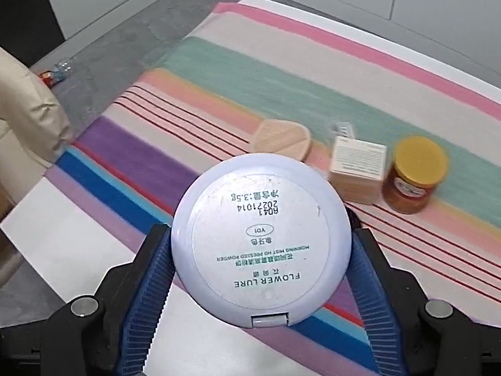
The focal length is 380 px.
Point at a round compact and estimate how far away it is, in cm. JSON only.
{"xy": [260, 231], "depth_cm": 11.1}
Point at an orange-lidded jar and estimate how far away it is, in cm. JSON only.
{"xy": [420, 164], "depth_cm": 33.6}
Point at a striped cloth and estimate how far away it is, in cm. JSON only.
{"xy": [250, 65], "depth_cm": 52.3}
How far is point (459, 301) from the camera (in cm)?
30.5
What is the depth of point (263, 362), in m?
0.286
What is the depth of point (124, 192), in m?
0.400
